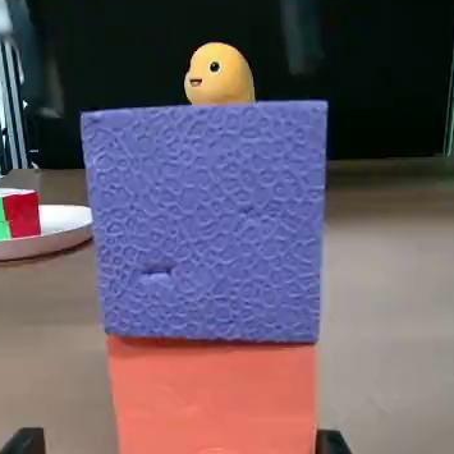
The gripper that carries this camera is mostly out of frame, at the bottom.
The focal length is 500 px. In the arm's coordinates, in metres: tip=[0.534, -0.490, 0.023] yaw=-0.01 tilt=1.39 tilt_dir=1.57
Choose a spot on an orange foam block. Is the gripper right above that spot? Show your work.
Orange foam block: pixel (215, 432)
Where the gripper would land: (183, 439)
Error right in the image ≈ 0.010 m
Error up in the image ≈ -0.006 m
Image right, in the arm's axes = (cos(yaw), sin(yaw)) = (cos(-0.01), sin(-0.01)) = (1.000, -0.010)
Image up, in the arm's axes = (-sin(yaw), cos(yaw)) = (0.010, 1.000)
Move = error right × image right + error up × image up = 0.010 × (1.000, -0.010) + (-0.006) × (0.010, 1.000) = (0.010, -0.006) m
Goal = tip + move = (0.534, -0.490) + (0.010, -0.006) = (0.544, -0.496) m
Length of the move = √(0.010² + (-0.006)²) = 0.012 m
Lined up (within 0.02 m)? 0.012 < 0.02, so yes
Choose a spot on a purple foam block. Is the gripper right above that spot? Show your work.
Purple foam block: pixel (203, 220)
Where the gripper would land: (183, 439)
Error right in the image ≈ 0.011 m
Error up in the image ≈ -0.009 m (measured in the arm's xy plane; from this camera angle, the point appears above the landing spot)
Image right, in the arm's axes = (cos(yaw), sin(yaw)) = (cos(-0.01), sin(-0.01)) = (1.000, -0.010)
Image up, in the arm's axes = (-sin(yaw), cos(yaw)) = (0.010, 1.000)
Move = error right × image right + error up × image up = 0.011 × (1.000, -0.010) + (-0.009) × (0.010, 1.000) = (0.011, -0.009) m
Goal = tip + move = (0.534, -0.490) + (0.011, -0.009) = (0.545, -0.499) m
Length of the move = √(0.011² + (-0.009)²) = 0.014 m
Lined up (within 0.02 m)? 0.014 < 0.02, so yes
